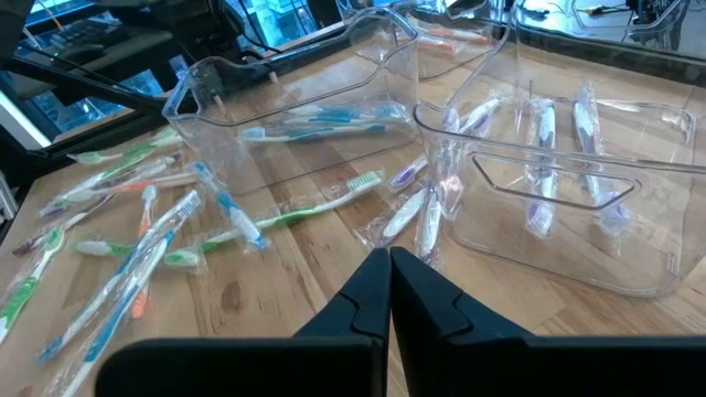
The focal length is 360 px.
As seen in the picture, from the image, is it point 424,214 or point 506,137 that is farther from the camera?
point 506,137

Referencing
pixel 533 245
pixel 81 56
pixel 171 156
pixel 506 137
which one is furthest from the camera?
pixel 81 56

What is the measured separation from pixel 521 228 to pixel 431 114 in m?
0.192

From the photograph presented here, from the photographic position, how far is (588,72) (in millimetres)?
408

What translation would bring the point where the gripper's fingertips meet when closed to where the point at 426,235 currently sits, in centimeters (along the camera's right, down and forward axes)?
(3.7, 0.9, 15.2)

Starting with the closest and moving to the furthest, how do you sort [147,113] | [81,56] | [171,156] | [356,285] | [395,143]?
[356,285], [395,143], [171,156], [147,113], [81,56]

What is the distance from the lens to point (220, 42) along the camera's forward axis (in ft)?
1.928

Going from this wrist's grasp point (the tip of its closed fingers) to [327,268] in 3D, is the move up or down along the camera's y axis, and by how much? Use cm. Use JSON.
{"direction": "down", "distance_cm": 3.6}

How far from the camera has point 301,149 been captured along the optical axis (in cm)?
42.4

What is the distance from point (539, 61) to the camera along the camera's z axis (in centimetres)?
45.5

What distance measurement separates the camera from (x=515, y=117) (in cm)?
36.8

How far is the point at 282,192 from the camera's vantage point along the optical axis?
1.206ft

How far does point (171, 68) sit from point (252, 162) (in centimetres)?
70.6

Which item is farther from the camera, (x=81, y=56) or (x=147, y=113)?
(x=81, y=56)

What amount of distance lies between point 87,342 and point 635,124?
494 millimetres

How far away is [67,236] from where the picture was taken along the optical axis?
400 millimetres

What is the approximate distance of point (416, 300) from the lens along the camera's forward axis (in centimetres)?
7.2

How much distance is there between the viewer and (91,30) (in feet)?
3.139

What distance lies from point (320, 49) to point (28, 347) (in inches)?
22.75

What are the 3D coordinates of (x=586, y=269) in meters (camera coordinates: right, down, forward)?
(0.142, 0.045, 0.224)

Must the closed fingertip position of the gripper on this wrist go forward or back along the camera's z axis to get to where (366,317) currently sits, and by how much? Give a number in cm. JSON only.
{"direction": "back", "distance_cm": 4.6}

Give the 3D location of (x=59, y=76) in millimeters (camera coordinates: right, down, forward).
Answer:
(-436, -176, 511)

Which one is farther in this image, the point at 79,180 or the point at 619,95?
the point at 79,180

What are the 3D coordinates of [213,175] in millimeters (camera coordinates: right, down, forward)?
(-159, -24, 386)

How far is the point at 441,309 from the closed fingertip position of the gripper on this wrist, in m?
0.043

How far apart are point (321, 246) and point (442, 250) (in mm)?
99

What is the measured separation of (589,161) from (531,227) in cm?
9.1
